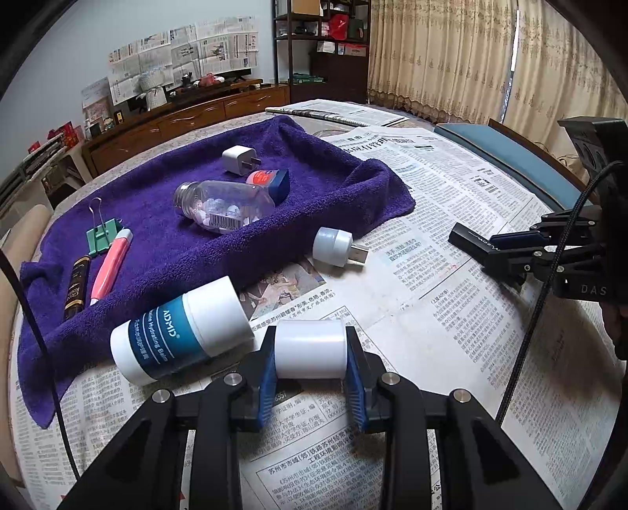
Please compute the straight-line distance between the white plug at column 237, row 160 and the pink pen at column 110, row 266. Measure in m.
0.159 m
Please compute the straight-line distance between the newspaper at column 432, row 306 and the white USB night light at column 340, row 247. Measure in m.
0.071 m
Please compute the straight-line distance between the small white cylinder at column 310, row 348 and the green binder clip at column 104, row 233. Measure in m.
0.220 m
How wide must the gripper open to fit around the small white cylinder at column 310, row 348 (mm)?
31 mm
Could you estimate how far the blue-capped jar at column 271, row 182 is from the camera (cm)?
19.0 cm
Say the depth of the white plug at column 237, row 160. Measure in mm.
220 mm
